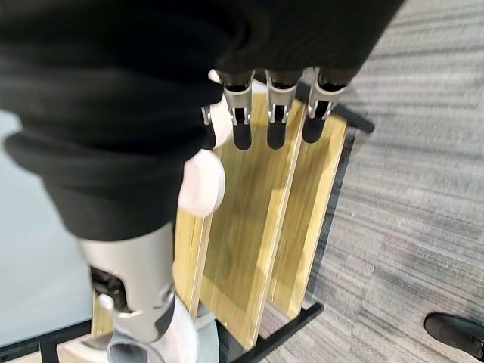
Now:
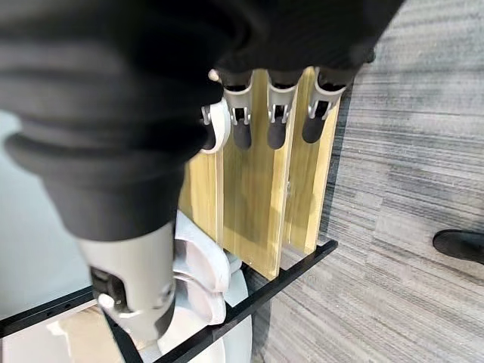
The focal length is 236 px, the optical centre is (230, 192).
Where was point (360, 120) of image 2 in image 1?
[356, 184]
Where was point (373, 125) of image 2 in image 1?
[368, 191]
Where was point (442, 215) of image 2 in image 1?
[434, 296]
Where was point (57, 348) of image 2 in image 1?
out of view
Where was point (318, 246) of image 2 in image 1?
[302, 310]
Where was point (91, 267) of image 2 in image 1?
on the gripper
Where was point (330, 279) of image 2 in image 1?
[312, 346]
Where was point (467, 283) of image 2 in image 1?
out of view
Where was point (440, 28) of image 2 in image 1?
[441, 111]
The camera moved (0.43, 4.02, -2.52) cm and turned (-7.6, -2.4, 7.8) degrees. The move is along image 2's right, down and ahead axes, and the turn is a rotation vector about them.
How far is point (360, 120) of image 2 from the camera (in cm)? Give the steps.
Same point in image 1: (356, 184)
Lens distortion: small
With the camera's turn undone = (356, 184) rotated by (7.6, 2.4, -7.8) degrees = (367, 133)
Parallax in y = 133 - 120 = 13 px
Pixels from centre = 133 - 192 = -59 px
Depth = (focal length · move down - pixels from centre · move ahead) / parallax = (236 · 4.02 - (-59) · (-2.52)) / 13 = (948.72 - 148.68) / 13 = 800.04 / 13 = 61.5 cm
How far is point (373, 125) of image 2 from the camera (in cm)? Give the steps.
Same point in image 1: (368, 191)
Lens distortion: small
With the camera's turn undone = (368, 191) rotated by (7.6, 2.4, -7.8) degrees = (380, 139)
Parallax in y = 139 - 125 = 14 px
Pixels from centre = 139 - 192 = -53 px
Depth = (focal length · move down - pixels from centre · move ahead) / parallax = (236 · 4.02 - (-53) · (-2.52)) / 14 = (948.72 - 133.56) / 14 = 815.16 / 14 = 58.2 cm
